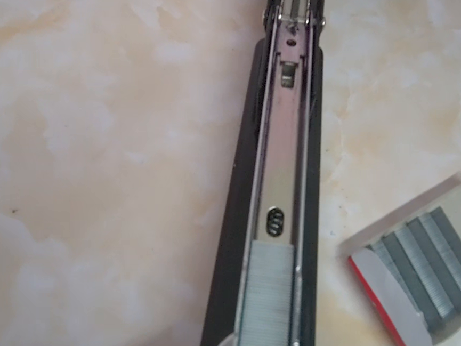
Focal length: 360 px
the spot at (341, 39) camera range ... 0.18 meters
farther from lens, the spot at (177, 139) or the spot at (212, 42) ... The spot at (212, 42)
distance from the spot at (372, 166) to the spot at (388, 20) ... 0.09 meters
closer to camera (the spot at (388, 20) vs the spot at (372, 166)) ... The spot at (372, 166)
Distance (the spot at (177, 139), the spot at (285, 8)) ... 0.07 meters
